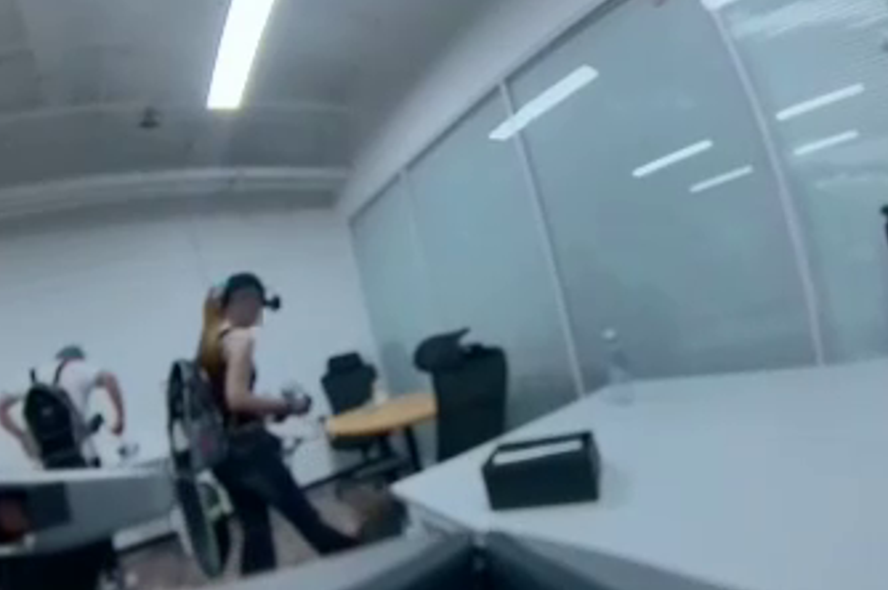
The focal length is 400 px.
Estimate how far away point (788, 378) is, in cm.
95.2
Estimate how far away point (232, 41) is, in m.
1.602
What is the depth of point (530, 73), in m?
1.831
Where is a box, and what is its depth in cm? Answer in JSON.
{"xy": [541, 469], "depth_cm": 66.8}
